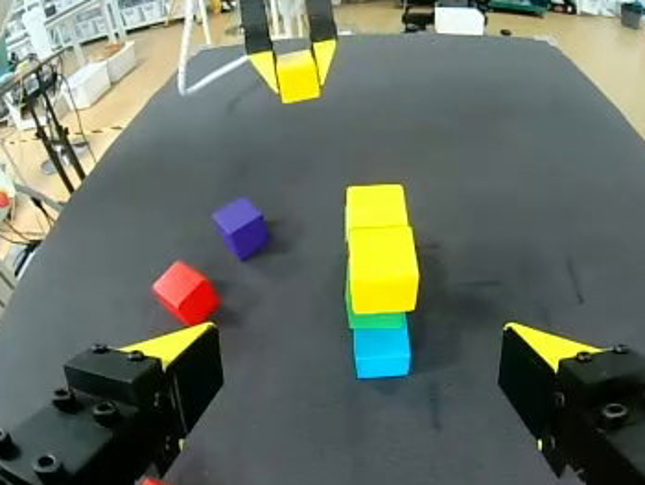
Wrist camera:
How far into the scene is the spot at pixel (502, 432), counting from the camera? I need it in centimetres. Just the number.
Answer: 18.6
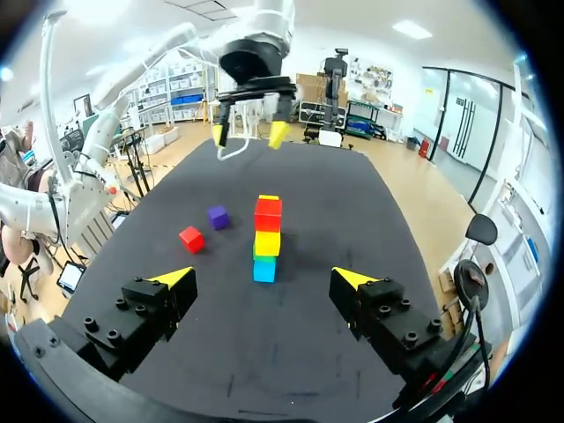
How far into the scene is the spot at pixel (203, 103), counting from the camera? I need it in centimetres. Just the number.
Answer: 355.7
